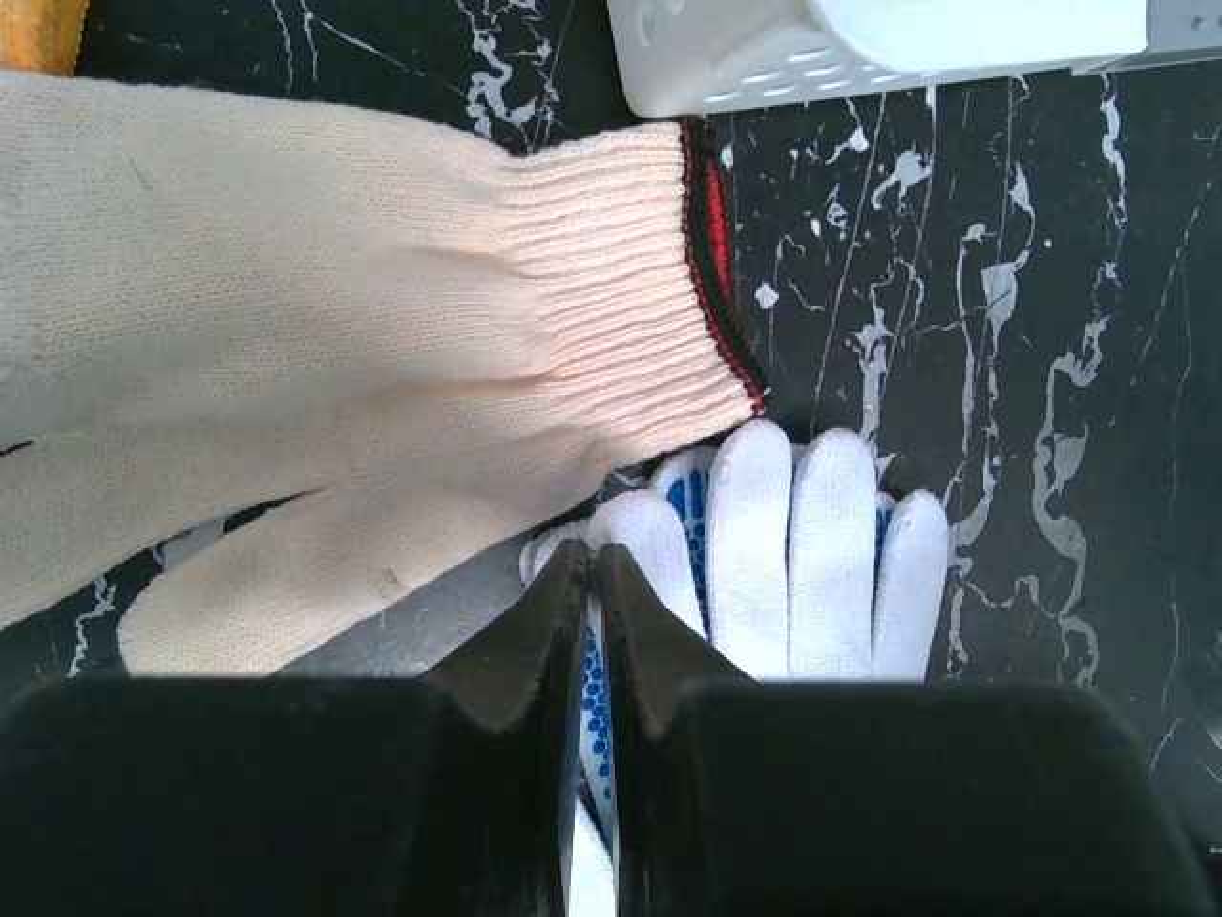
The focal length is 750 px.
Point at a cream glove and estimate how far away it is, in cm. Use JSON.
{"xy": [285, 365], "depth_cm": 14.4}
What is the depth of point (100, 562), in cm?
15.1
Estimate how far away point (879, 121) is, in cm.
20.0
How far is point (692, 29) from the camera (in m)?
0.14
